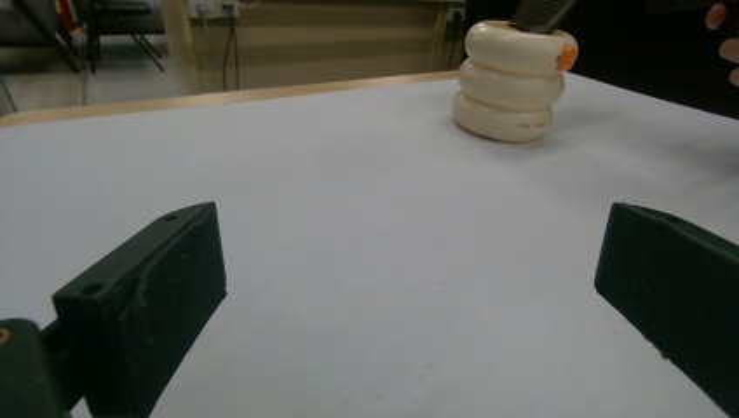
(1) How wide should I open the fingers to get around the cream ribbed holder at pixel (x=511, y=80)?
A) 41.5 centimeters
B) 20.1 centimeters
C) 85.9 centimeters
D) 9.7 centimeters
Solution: D
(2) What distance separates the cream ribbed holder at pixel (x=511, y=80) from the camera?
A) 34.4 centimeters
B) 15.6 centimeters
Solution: A
